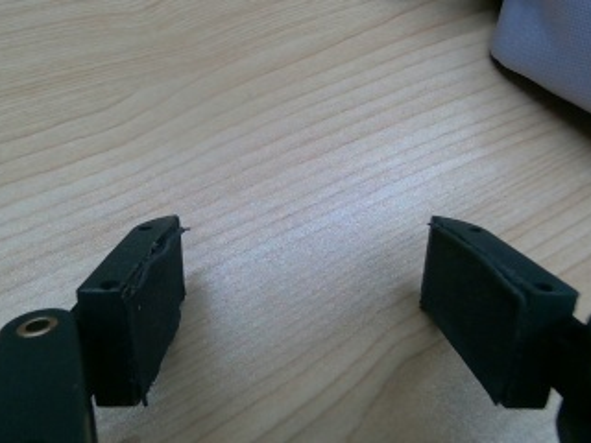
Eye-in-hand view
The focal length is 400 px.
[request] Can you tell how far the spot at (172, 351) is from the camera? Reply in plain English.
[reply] Relative to the camera, the spot at (172, 351) sits at a depth of 0.099 m.
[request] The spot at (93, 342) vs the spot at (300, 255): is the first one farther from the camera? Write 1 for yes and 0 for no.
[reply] 0
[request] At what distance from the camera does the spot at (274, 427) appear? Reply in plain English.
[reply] Judging by eye, the spot at (274, 427) is 0.092 m from the camera.
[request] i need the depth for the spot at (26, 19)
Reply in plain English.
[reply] The spot at (26, 19) is at a depth of 0.160 m.
